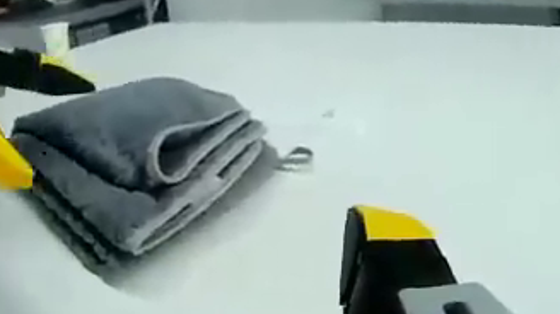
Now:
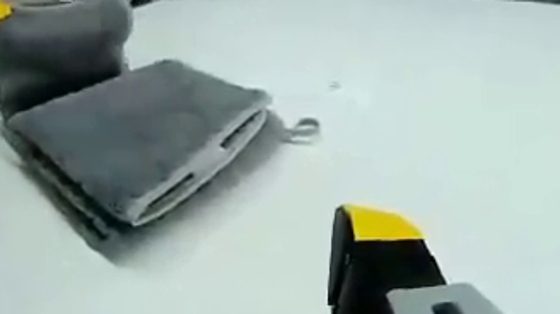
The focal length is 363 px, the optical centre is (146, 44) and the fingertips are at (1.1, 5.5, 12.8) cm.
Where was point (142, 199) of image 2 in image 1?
[143, 229]
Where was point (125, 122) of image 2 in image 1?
[125, 143]
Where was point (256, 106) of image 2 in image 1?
[251, 137]
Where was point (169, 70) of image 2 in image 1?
[168, 86]
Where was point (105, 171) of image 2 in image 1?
[104, 196]
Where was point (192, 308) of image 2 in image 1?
out of view
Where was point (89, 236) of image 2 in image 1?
[87, 260]
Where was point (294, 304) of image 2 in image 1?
out of view
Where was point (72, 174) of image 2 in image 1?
[72, 200]
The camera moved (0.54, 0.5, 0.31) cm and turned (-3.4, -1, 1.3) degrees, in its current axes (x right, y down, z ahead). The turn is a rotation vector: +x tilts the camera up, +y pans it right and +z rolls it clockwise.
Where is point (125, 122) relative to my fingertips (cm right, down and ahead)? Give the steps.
Match in image 1: (125, 143)
Lens distortion: small
Without the rotation = (125, 143) rotated by (3.4, 1, -1.3) degrees = (134, 121)
Parallax in x = 134 − 125 = 9 px, too small to triangulate
Depth ≈ 26.8 cm
Right of the camera = (x − centre x) × depth / focal length = (125 − 146) × 26.8 / 363 = -1.6 cm
Down from the camera = (y − centre y) × depth / focal length = (122 − 44) × 26.8 / 363 = 5.8 cm
Offset = (right, down, depth) − fingertips = (-1.6, 5.8, 26.8) − (1.1, 5.5, 12.8) = (-2.7, 0.3, 14.0) cm
Is that point where the fingertips would close? no
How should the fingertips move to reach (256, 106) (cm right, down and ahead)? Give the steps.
Match in image 1: (251, 137)
Lens distortion: small
Without the rotation = (251, 137) rotated by (3.4, 1, -1.3) degrees = (258, 112)
Parallax in y = 112 − 106 = 6 px, too small to triangulate
Depth ≈ 26.6 cm
Right of the camera ≈ 8.4 cm
Down from the camera ≈ 4.8 cm
Offset = (right, down, depth) − fingertips = (8.4, 4.8, 26.6) − (1.1, 5.5, 12.8) = (7.3, -0.7, 13.8) cm
Is that point where the fingertips would close? no
